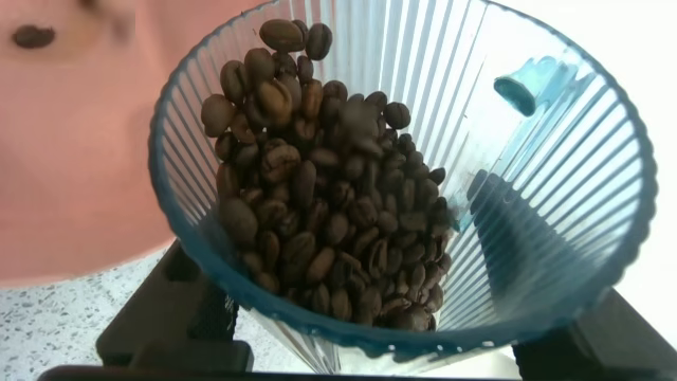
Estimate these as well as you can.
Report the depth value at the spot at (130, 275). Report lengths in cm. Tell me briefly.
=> The estimated depth of the spot at (130, 275) from the camera is 20.4 cm.
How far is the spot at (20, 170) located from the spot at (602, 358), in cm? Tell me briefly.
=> The estimated distance from the spot at (602, 358) to the spot at (20, 170) is 16.5 cm.
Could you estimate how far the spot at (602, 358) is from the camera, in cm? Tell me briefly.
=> From the lens, the spot at (602, 358) is about 6.6 cm away.
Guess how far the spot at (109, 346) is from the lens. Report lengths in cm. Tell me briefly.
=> From the lens, the spot at (109, 346) is about 6.4 cm away.
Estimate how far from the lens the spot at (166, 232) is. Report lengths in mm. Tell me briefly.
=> The spot at (166, 232) lies at roughly 123 mm from the camera.
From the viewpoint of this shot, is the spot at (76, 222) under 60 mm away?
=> nope
